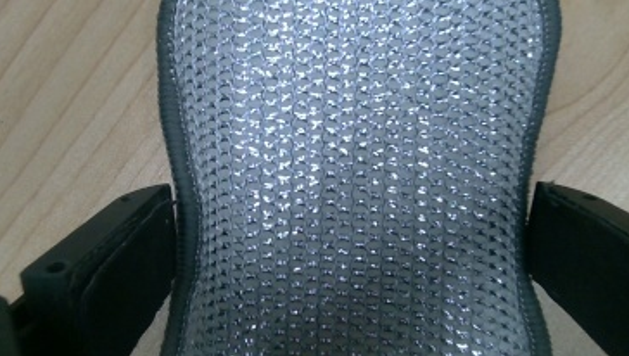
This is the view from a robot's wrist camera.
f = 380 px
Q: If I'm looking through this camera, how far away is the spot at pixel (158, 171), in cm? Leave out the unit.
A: 10.5
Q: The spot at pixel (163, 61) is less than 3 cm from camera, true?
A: No
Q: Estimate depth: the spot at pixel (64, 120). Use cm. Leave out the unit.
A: 10.5
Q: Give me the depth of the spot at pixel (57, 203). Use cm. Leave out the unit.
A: 10.5
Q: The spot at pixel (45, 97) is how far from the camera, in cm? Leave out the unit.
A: 10.5
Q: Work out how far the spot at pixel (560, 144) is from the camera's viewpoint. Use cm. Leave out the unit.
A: 10.3
